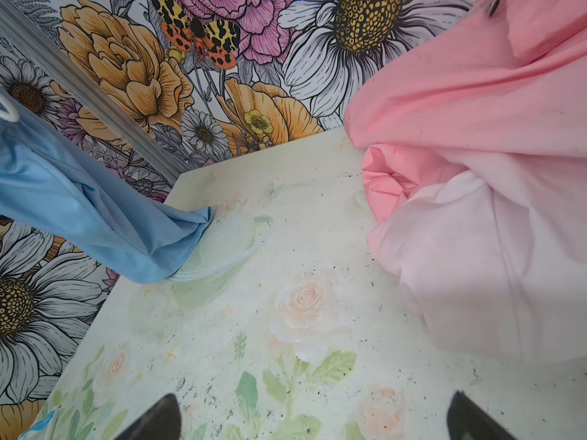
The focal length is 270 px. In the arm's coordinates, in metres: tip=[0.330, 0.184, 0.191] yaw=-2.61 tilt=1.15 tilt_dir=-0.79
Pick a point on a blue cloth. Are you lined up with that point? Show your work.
Blue cloth: at (32, 178)
Where the gripper would land if lowered straight down: (415, 435)
Offset right in the image: about -0.361 m
Offset up in the image: about 0.255 m
Image right, in the arm's axes = (cos(yaw), sin(yaw)) = (cos(-2.61), sin(-2.61)) = (-0.862, -0.507)
Image up, in the arm's axes = (-sin(yaw), cos(yaw)) = (0.507, -0.862)
Move = offset right * image right + offset up * image up = -0.361 * (-0.862, -0.507) + 0.255 * (0.507, -0.862) = (0.440, -0.037) m
Goal = tip + move = (0.330, 0.184) + (0.440, -0.037) = (0.770, 0.147) m
Length of the move = sqrt(0.440^2 + (-0.037)^2) = 0.442 m
Lined up (within 0.02 m)? 0.442 >= 0.02, so no
